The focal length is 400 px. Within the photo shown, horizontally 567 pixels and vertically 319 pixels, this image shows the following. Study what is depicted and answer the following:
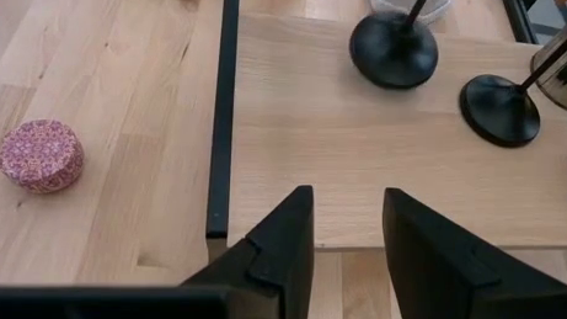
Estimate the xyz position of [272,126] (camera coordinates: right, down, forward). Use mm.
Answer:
(-7, -23, 277)

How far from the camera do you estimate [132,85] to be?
44.7 centimetres

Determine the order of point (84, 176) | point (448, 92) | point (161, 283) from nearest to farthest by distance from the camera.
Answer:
1. point (448, 92)
2. point (161, 283)
3. point (84, 176)

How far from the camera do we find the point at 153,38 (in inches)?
18.91

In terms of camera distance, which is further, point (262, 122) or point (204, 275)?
point (262, 122)

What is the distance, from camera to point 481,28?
22.15 inches

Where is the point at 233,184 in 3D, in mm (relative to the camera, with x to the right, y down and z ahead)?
(-31, 15, 253)

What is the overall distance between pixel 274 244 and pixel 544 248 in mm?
268

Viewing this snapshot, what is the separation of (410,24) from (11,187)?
1.226ft

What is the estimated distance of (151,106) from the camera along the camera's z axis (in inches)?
17.24

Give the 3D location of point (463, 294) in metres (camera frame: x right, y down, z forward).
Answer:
(0.028, 0.021, 0.060)

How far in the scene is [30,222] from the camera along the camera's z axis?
36.9cm

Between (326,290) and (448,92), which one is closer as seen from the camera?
(448,92)

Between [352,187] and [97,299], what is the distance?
0.236m

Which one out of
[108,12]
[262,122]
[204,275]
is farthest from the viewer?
[108,12]

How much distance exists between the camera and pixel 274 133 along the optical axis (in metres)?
0.274

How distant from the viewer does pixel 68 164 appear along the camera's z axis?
0.362 meters

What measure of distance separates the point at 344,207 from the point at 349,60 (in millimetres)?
127

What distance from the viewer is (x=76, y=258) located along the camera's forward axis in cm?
36.0

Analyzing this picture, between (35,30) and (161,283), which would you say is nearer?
(161,283)

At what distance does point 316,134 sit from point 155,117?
0.223 meters

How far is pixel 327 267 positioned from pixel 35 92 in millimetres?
347

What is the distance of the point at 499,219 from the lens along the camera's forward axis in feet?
0.873
